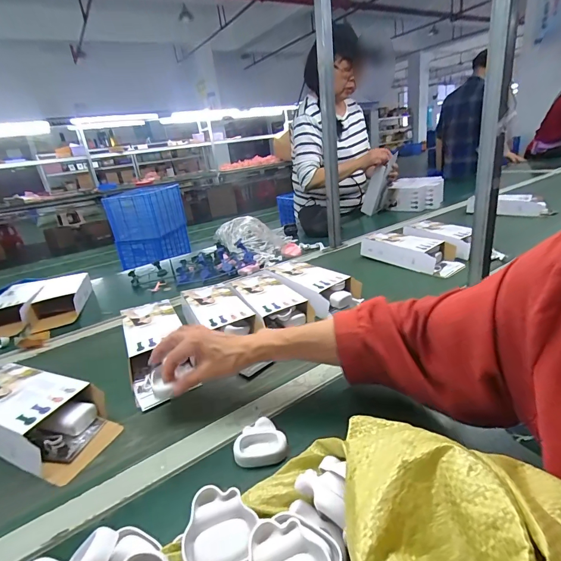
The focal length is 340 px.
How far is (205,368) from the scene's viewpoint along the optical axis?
43.4cm

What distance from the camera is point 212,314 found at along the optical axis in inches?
24.85

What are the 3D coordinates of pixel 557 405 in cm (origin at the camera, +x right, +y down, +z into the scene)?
(19.1, 8.6, 23.5)

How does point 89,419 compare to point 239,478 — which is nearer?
point 239,478

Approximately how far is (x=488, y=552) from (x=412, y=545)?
0.115 ft

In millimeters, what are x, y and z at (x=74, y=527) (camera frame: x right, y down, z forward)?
(-208, 249, 343)

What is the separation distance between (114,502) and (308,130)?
4.182 ft

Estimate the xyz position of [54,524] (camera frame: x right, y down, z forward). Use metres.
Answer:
(-0.230, 0.249, 0.347)

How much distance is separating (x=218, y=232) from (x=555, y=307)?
1083 mm

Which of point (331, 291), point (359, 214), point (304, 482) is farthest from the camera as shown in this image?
point (359, 214)

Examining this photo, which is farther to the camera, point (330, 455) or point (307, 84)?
point (307, 84)

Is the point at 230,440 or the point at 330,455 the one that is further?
the point at 230,440

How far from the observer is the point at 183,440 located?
0.429 metres

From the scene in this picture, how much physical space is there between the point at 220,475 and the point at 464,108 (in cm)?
279.2

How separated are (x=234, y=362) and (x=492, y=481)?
30.9cm

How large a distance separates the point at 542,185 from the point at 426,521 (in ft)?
6.409

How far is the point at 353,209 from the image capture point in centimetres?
148.0

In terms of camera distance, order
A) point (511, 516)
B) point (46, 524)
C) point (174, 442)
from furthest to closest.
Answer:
point (174, 442) > point (46, 524) > point (511, 516)

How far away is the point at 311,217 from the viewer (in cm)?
125.7

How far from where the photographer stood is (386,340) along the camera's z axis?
392 mm

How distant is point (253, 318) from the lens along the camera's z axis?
0.619m

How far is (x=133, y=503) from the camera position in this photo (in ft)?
1.190

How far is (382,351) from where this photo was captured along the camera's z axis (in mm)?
388
